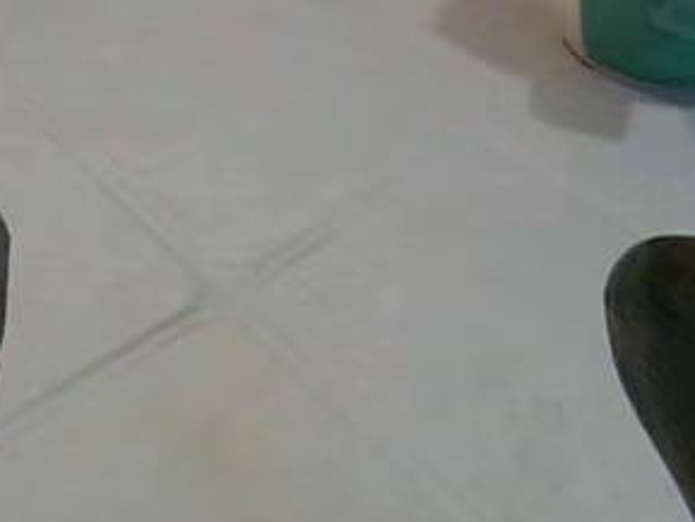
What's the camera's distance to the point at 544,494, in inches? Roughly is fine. 7 inches
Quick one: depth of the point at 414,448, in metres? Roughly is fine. 0.18 metres
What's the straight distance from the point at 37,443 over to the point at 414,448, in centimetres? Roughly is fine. 7 centimetres
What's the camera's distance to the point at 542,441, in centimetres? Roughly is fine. 19 centimetres
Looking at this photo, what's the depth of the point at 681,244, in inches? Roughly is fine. 4 inches
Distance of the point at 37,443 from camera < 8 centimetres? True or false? False
